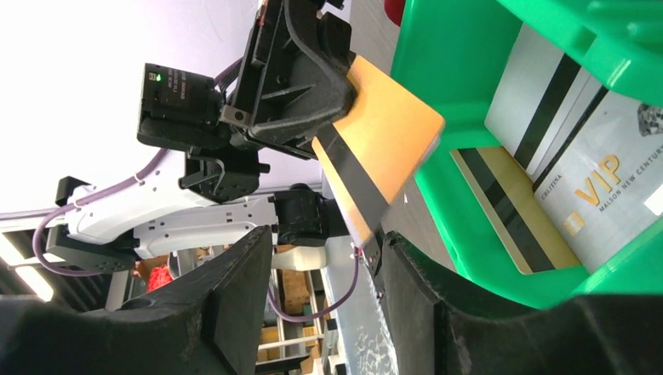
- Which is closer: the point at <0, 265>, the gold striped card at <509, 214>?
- In the depth comparison of the point at <0, 265> and the gold striped card at <509, 214>, the closer one is the gold striped card at <509, 214>.
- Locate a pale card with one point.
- <611, 180>
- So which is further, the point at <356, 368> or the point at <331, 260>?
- Of the pair the point at <356, 368> and the point at <331, 260>, the one farther out is the point at <331, 260>.
